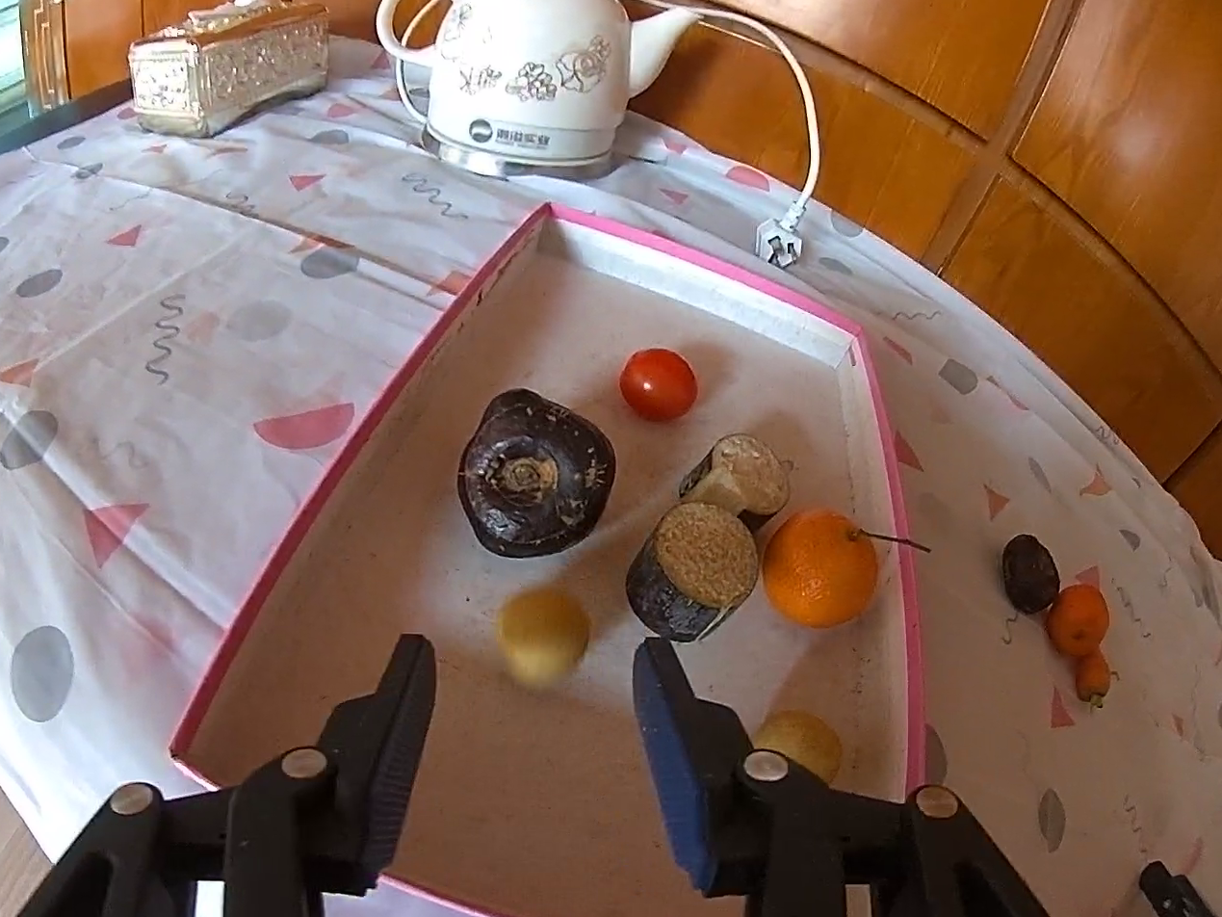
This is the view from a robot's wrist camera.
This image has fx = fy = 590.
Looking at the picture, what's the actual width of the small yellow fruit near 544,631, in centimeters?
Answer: 2.4 centimetres
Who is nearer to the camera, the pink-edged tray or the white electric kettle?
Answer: the pink-edged tray
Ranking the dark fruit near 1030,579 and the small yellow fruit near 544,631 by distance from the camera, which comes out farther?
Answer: the dark fruit
